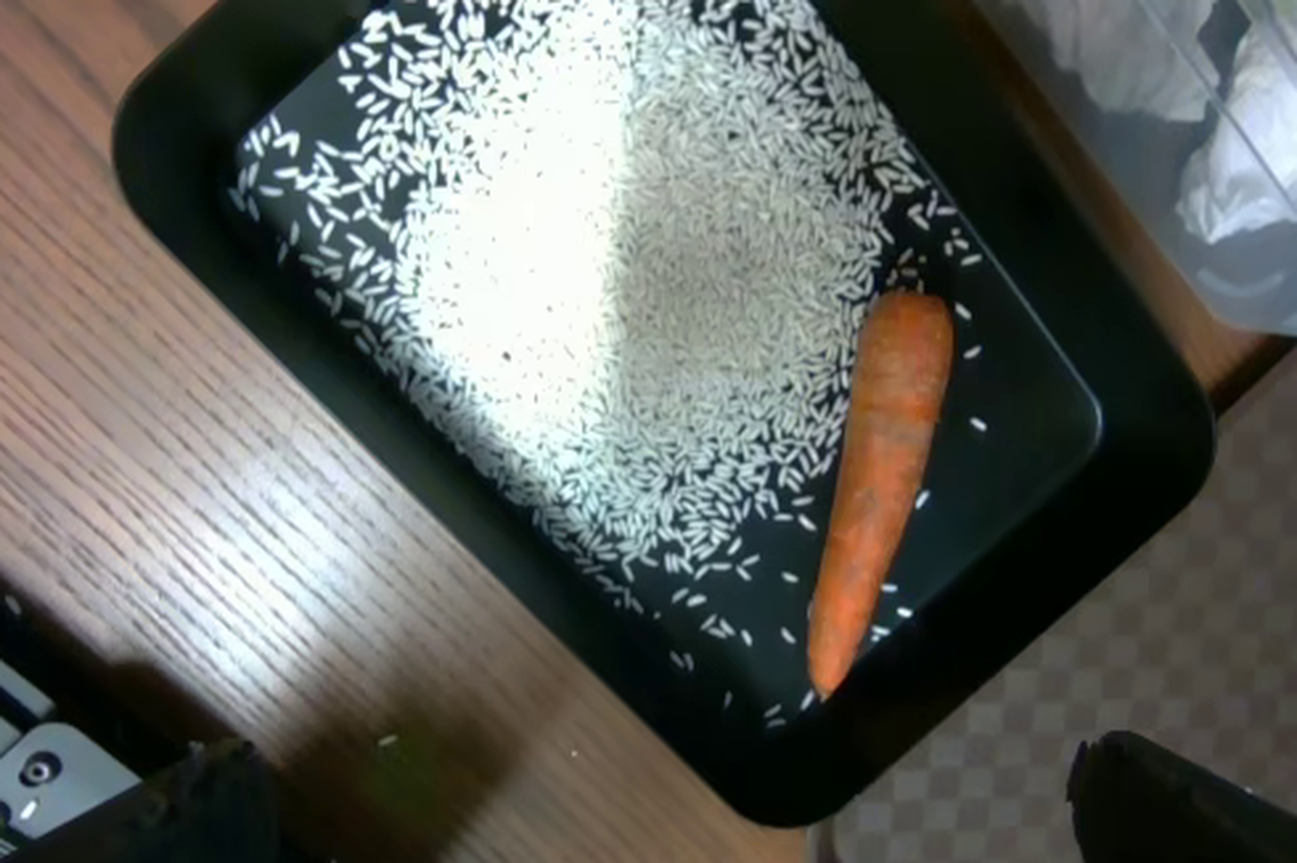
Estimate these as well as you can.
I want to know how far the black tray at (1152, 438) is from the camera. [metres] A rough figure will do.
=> About 0.27 m.
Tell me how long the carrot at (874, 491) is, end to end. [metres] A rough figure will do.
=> About 0.12 m.
